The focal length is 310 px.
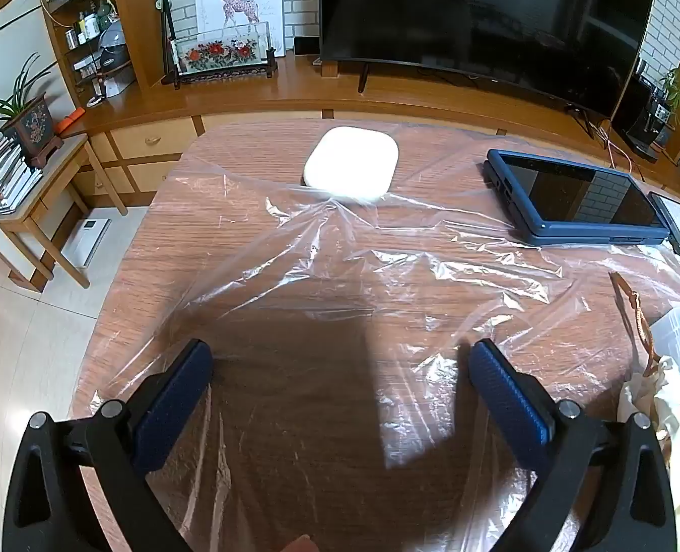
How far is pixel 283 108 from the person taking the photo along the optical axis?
0.86 meters

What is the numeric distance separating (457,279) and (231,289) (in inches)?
3.85

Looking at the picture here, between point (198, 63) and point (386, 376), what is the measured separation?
1300 millimetres

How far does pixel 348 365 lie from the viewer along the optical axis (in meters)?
0.11

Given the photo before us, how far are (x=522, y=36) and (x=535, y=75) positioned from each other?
17.0cm

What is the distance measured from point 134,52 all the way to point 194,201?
1.41m

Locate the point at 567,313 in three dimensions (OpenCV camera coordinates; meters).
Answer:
(0.111, 0.020, 0.120)

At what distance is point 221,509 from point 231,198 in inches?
5.69

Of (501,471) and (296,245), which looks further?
(296,245)

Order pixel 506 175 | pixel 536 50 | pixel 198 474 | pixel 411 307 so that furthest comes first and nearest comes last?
pixel 536 50 > pixel 506 175 > pixel 411 307 > pixel 198 474

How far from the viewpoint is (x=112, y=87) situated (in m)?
1.01

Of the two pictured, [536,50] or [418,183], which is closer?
[418,183]

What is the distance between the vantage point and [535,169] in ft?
0.50

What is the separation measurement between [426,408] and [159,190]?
18.5 cm

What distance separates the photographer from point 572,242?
13.4 cm

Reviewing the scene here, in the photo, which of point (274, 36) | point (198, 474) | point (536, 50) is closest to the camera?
point (198, 474)

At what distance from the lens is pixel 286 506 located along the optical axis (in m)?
0.08

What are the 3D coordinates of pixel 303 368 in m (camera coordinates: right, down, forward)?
(-0.013, 0.034, 0.110)

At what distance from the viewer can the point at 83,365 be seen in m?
0.10

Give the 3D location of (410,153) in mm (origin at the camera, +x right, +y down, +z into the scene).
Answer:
(43, -75, 176)

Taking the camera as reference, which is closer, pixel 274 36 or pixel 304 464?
pixel 304 464

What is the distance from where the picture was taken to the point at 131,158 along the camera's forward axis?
3.420 ft

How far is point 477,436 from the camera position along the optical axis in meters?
0.10
